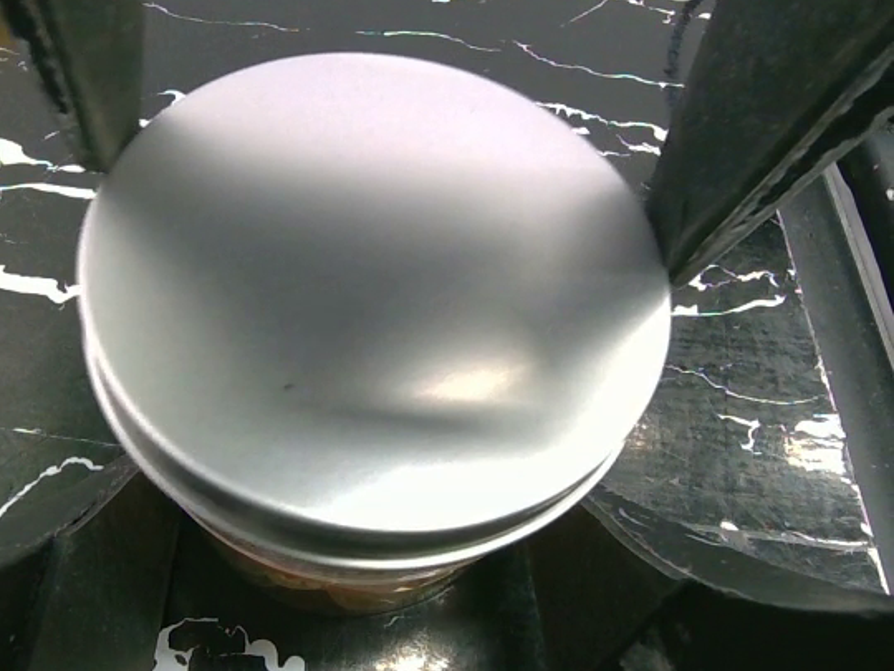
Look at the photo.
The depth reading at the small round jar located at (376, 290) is 8.4 centimeters.
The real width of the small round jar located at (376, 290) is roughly 8.2 centimeters.
